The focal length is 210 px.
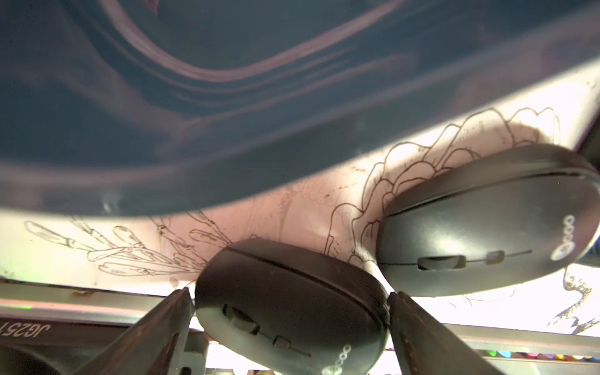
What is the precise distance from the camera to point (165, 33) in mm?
71

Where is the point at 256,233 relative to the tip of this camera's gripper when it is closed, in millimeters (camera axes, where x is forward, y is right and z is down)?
(8, -17, -28)

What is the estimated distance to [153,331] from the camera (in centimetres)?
7.0

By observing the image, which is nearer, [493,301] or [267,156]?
[267,156]

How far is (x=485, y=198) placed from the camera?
3.17 inches

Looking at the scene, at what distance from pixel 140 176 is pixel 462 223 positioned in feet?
0.43

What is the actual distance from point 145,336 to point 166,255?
0.04 m

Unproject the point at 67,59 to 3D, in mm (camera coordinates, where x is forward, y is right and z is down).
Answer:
(71, -75, -40)

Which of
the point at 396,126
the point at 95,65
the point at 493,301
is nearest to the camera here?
the point at 95,65

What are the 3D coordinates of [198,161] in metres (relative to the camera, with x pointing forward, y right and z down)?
(0.088, -0.038, -0.009)

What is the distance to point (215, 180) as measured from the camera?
0.09 meters

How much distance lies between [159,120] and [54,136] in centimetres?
3.9

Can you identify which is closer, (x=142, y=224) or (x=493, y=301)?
(x=142, y=224)

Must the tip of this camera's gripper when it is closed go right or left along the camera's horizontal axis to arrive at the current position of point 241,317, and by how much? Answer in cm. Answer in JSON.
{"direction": "left", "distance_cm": 2.1}

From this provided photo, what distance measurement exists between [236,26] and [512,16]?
107mm

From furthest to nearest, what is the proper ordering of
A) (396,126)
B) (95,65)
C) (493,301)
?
(493,301)
(396,126)
(95,65)

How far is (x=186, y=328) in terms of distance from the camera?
3.62 inches

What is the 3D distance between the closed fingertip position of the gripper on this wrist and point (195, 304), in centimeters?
4.4

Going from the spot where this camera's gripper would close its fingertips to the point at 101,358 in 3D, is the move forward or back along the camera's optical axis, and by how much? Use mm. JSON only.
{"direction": "back", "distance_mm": 37}

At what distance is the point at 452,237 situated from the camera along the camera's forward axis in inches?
3.39

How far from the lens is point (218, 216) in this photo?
3.84 inches

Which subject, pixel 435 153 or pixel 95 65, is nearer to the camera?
pixel 95 65

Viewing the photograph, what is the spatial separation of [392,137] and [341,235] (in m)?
0.05

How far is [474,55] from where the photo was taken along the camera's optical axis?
0.282 feet

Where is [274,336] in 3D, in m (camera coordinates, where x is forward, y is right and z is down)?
(0.087, -0.007, 0.059)

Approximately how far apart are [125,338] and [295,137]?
0.283 feet

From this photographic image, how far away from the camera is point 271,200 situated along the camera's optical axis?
98mm
